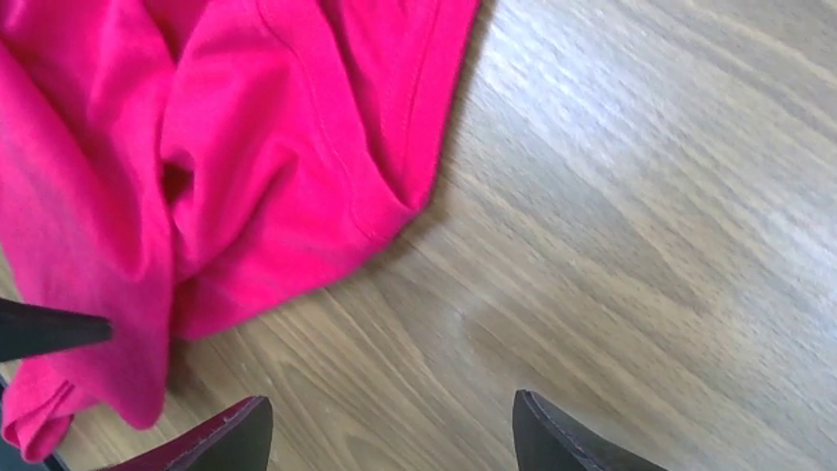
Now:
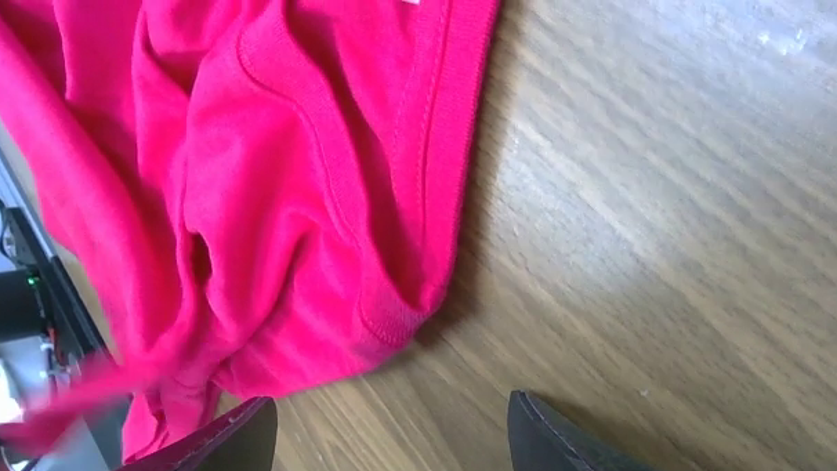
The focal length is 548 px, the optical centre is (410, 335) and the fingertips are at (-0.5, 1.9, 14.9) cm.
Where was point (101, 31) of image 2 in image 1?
out of view
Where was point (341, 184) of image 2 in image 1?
[333, 118]
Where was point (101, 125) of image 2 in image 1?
[34, 61]
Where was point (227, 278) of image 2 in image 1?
[208, 198]
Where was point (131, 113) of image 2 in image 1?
[80, 53]
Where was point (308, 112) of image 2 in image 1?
[304, 61]
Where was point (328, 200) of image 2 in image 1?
[314, 134]
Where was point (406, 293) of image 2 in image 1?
[400, 196]
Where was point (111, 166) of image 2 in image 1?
[48, 102]
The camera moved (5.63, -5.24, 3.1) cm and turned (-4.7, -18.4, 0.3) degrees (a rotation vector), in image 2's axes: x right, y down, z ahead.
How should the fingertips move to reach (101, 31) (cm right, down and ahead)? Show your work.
Match in image 1: out of view, so can't triangulate
Depth by eye ≈ 21.9 cm
Right of the camera ≈ -12.5 cm
Down from the camera ≈ -12.4 cm
Offset = (right, down, depth) - fingertips = (-12.5, -12.4, 21.9) - (-0.5, 1.9, 14.9) = (-12.0, -14.3, 7.0) cm
If I closed now, would that point be between the fingertips? no
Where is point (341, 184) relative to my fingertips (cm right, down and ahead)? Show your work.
Match in image 1: (333, 118)
Lens distortion: small
With the camera's turn undone = (333, 118) rotated by (4.7, 18.4, -0.3) degrees = (510, 62)
Disparity in x = 510 - 341 = 169 px
Pixels from centre = 510 - 410 = 100 px
Depth = (focal length * move right - pixels from centre * move ahead) / disparity = (548 * 5.63 - 100 * 3.1) / 169 = (3085.24 - 310) / 169 = 2775.24 / 169 = 16.4 cm
Right of the camera = (x - centre x) * depth / focal length = (341 - 410) * 16.4 / 548 = -2.1 cm
Down from the camera = (y - centre y) * depth / focal length = (184 - 335) * 16.4 / 548 = -4.5 cm
Offset = (right, down, depth) - fingertips = (-2.1, -4.5, 16.4) - (-0.5, 1.9, 14.9) = (-1.6, -6.4, 1.5) cm
If I closed now, would that point be between the fingertips? no
